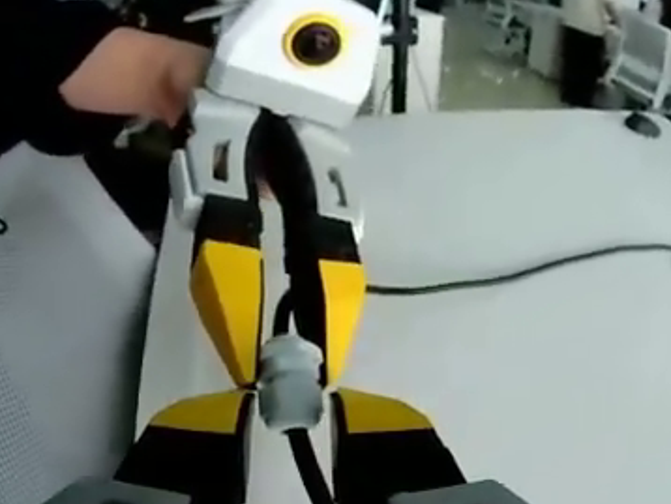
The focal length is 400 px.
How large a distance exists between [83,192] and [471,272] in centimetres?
36.9

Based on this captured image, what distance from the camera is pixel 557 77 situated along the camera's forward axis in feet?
10.441

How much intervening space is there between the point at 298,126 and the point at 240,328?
0.343ft

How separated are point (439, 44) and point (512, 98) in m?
1.460

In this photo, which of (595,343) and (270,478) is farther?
(595,343)

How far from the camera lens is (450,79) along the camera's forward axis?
3199 mm

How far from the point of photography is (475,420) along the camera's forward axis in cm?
25.2

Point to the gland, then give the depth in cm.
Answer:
(291, 383), 11.2 cm

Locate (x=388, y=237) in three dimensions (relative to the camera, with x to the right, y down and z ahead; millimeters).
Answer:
(55, -15, 404)

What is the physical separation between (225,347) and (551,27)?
168.31 inches

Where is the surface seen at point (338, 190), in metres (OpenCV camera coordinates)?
(0.001, -0.028, 0.177)

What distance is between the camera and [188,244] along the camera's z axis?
0.388 metres

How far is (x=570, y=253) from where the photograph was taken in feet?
1.249

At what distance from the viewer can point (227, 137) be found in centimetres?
16.1

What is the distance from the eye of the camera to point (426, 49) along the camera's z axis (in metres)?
1.794

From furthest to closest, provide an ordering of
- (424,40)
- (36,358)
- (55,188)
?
(424,40)
(55,188)
(36,358)

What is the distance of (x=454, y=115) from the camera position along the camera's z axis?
65.8cm

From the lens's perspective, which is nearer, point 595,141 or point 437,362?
point 437,362

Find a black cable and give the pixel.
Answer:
(315,474)
